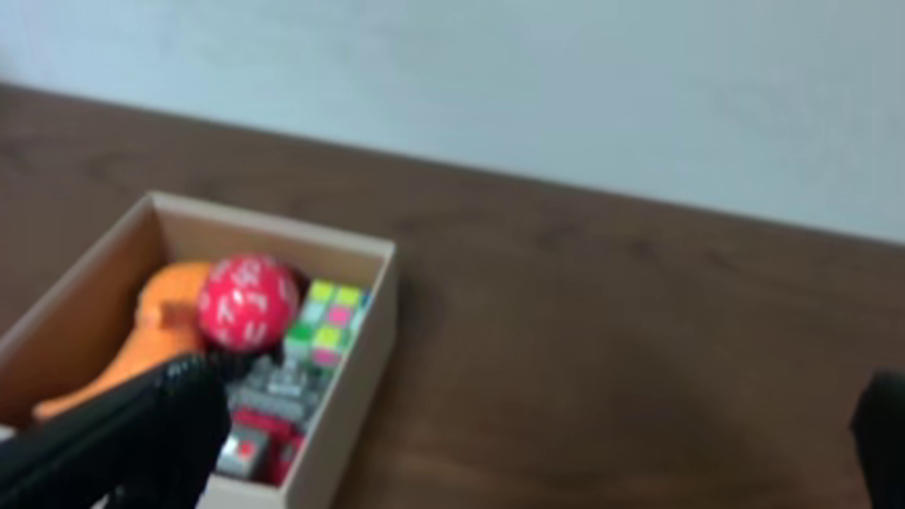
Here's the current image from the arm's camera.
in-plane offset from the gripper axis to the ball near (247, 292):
Left: 18.6 cm, down: 17.9 cm
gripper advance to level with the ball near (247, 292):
28.5 cm
